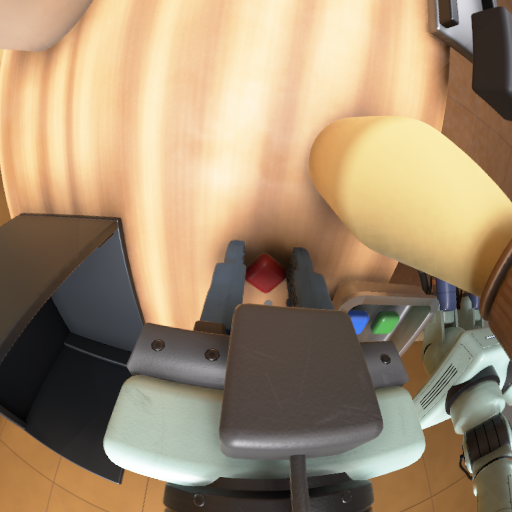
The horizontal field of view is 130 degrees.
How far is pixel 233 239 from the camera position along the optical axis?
150mm

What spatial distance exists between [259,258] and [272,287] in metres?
0.023

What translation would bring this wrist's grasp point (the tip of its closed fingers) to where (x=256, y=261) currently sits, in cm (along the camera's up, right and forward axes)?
(0.0, -0.7, -0.9)

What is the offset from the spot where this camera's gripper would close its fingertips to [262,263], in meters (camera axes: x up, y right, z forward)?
(-0.002, -0.003, -0.013)

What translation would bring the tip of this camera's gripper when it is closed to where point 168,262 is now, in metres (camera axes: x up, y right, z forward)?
(-0.002, -0.073, 0.003)

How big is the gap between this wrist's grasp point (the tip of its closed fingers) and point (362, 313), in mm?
94

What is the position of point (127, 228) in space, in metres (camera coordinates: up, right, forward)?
(0.020, -0.094, 0.147)

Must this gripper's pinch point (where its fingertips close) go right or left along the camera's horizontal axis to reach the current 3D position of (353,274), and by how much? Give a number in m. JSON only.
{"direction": "right", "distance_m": 0.068}

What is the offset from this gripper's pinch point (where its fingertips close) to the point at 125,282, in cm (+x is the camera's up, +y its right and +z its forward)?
(-1.9, -11.6, 0.8)

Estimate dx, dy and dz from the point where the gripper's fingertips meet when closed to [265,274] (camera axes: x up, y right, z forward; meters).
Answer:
(-0.009, -0.001, -0.010)

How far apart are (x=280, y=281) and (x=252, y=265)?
2.2 cm

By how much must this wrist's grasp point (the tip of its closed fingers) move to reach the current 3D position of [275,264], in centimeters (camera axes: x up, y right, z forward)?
(-0.2, 0.5, -0.9)

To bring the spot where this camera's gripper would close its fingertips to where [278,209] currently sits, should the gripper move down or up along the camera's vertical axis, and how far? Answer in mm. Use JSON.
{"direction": "up", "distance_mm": 32}

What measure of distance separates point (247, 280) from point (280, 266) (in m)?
0.024

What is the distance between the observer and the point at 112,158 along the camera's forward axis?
119 mm

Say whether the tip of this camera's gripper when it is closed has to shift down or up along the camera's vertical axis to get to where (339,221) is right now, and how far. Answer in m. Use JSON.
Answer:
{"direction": "up", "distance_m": 0.026}

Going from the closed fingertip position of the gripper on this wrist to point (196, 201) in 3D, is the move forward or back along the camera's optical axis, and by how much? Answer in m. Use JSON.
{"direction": "back", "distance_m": 0.022}

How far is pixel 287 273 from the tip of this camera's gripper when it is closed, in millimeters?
19

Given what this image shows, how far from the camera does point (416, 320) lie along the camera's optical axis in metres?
0.164

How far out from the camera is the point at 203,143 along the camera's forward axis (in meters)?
0.117
